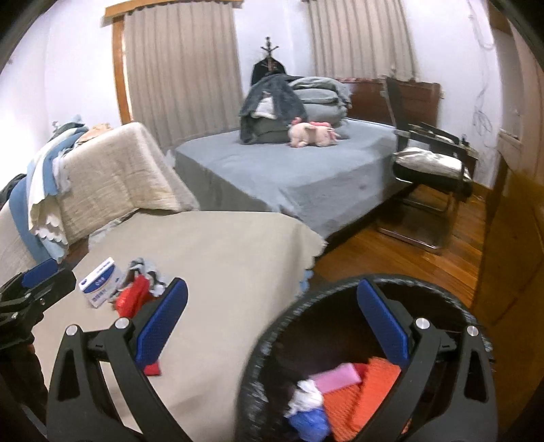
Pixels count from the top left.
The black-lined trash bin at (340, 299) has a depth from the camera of 28.1cm.
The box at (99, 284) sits 29.0cm from the camera.
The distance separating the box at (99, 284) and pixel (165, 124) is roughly 235.2cm.
